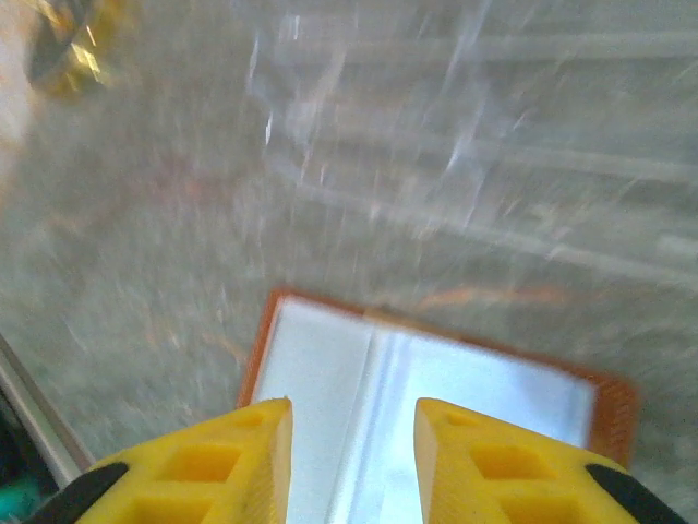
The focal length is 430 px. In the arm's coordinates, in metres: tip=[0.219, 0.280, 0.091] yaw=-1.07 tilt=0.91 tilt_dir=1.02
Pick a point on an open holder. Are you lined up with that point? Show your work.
Open holder: at (480, 394)
Going straight down, the gripper lands at: (470, 406)
Offset right in the image ≈ 0.006 m
Offset up in the image ≈ 0.005 m
Image right, in the arm's axes = (cos(yaw), sin(yaw)) = (cos(-1.07), sin(-1.07)) = (0.480, -0.877)
Image up, in the arm's axes = (-sin(yaw), cos(yaw)) = (0.877, 0.480)
Move = offset right * image right + offset up * image up = 0.006 * (0.480, -0.877) + 0.005 * (0.877, 0.480) = (0.007, -0.003) m
Goal = tip + move = (0.219, 0.280) + (0.007, -0.003) = (0.226, 0.277) m
Length of the move = sqrt(0.007^2 + (-0.003)^2) = 0.008 m
Lined up (within 0.02 m)? 0.008 < 0.02, so yes
